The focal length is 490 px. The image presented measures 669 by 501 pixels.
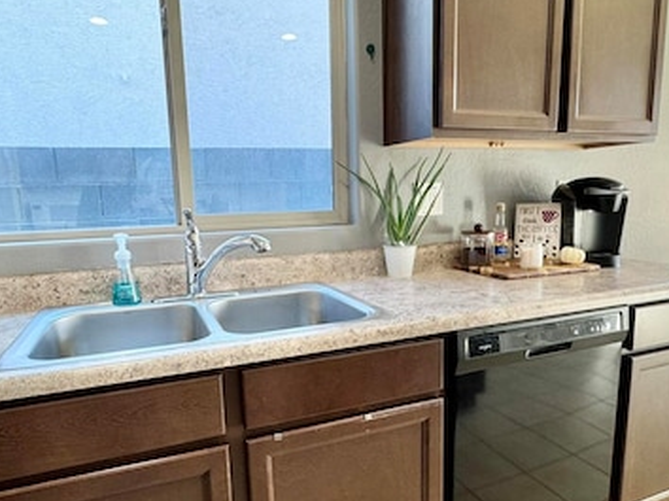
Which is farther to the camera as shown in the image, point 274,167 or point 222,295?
point 274,167

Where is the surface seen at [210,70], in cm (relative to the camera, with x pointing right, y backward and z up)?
(-42, -166, 59)

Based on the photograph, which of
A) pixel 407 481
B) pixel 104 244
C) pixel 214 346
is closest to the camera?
pixel 214 346

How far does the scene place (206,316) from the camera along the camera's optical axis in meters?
1.31

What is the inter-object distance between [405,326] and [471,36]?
92cm

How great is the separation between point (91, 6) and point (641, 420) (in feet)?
7.07

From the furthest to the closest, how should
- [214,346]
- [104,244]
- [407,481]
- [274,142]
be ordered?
[274,142]
[104,244]
[407,481]
[214,346]

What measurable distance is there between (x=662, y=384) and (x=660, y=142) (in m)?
1.28

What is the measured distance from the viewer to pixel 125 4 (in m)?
1.55

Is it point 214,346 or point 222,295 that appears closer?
point 214,346

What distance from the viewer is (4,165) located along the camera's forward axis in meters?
1.47

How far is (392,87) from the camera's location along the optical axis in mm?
1712

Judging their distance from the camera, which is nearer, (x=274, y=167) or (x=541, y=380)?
(x=541, y=380)

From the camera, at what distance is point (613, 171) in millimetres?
2208

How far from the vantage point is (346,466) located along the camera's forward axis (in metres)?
1.14

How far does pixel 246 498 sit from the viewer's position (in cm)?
105

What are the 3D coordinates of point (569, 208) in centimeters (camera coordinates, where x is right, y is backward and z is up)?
(92, -191, 16)

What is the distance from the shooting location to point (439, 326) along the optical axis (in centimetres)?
118

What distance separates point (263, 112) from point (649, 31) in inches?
54.4

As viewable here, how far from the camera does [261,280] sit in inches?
63.5

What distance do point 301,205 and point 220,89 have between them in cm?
48

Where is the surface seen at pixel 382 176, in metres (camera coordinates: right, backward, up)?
(0.18, -1.81, 0.27)

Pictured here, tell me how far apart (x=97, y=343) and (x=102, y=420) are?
20.5 inches
